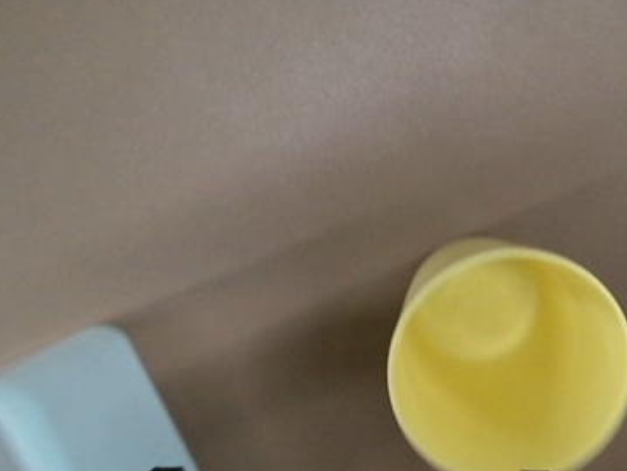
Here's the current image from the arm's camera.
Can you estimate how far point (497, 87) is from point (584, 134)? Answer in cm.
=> 4.1
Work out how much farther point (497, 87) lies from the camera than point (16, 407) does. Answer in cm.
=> 6.9
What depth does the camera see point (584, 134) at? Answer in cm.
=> 26.7
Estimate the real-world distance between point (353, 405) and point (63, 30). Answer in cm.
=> 19.4
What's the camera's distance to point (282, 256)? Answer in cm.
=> 28.6
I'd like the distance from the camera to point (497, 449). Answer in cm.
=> 23.1
